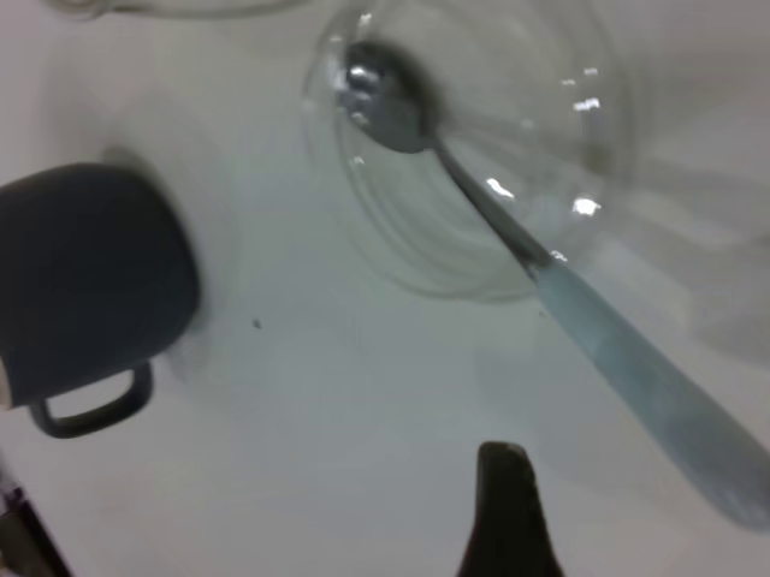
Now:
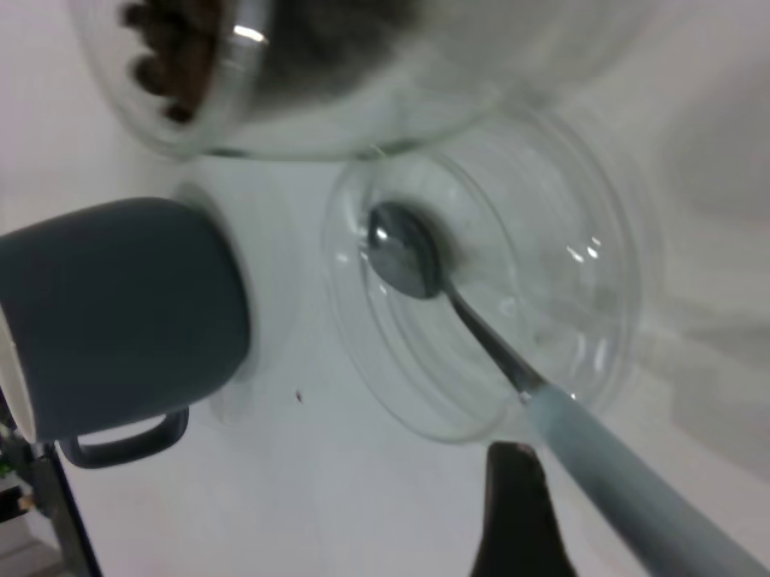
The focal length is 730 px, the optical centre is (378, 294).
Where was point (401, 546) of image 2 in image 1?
[371, 430]
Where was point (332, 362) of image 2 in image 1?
[280, 277]
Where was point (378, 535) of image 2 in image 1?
[349, 429]
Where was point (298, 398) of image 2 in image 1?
[257, 326]
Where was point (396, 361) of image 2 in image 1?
[337, 252]
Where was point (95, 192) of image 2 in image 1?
hidden
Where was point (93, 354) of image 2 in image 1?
[52, 308]
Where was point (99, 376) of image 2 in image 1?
[62, 329]
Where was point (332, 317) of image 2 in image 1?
[273, 233]
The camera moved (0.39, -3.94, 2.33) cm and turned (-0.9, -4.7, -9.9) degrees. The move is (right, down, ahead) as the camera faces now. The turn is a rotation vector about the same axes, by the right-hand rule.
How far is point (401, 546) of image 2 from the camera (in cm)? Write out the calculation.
Same point in image 1: (371, 430)
Lens distortion: small
Without the rotation = (371, 430) rotated by (0.9, 4.7, 9.9) degrees = (408, 420)
Parallax in y = 420 − 546 = -126 px
Pixels from centre = 420 − 294 = 126 px
Depth = (focal length × move down − pixels from centre × move ahead) ÷ parallax = (730 × (-3.94) − 126 × 2.33) ÷ (-126) = (-2876.2 − 293.58) ÷ (-126) = -3169.78 ÷ (-126) = 25.2 cm
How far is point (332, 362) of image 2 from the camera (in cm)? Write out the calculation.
Same point in image 1: (280, 277)
Lens distortion: small
Without the rotation = (280, 277) rotated by (0.9, 4.7, 9.9) degrees = (345, 254)
Parallax in y = 254 − 362 = -108 px
Pixels from centre = 254 − 294 = -40 px
Depth = (focal length × move down − pixels from centre × move ahead) ÷ parallax = (730 × (-3.94) − (-40) × 2.33) ÷ (-108) = (-2876.2 − (-93.2)) ÷ (-108) = -2783 ÷ (-108) = 25.8 cm
